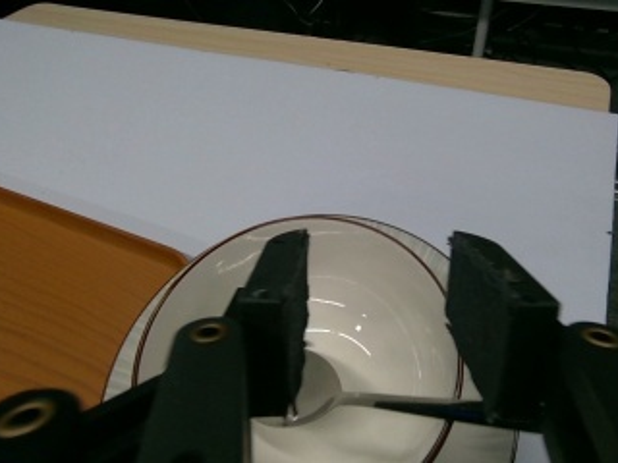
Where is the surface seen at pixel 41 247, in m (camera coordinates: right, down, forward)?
(-0.179, 0.011, 0.293)

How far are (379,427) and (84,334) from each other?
0.575 ft

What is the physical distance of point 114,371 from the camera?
197mm

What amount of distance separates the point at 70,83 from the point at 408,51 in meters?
0.353

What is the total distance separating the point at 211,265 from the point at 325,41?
0.385m

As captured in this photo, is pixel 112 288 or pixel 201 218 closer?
pixel 112 288

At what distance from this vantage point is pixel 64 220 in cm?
30.0

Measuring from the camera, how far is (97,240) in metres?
0.289

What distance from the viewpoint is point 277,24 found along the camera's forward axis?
4.639 feet

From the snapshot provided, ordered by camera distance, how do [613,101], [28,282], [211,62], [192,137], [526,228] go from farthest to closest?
[613,101] > [211,62] > [192,137] > [28,282] > [526,228]

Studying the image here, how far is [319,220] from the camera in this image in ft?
0.593

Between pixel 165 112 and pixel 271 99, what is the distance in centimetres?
9.7

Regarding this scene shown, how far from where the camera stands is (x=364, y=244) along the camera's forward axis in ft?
0.577

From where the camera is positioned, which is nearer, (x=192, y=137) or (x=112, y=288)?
(x=112, y=288)

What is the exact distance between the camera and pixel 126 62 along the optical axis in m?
0.455

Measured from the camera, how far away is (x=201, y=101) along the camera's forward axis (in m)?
0.388

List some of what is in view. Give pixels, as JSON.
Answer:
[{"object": "spoon", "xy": [393, 400]}]

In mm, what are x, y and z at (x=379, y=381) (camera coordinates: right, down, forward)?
(30, 64, 179)
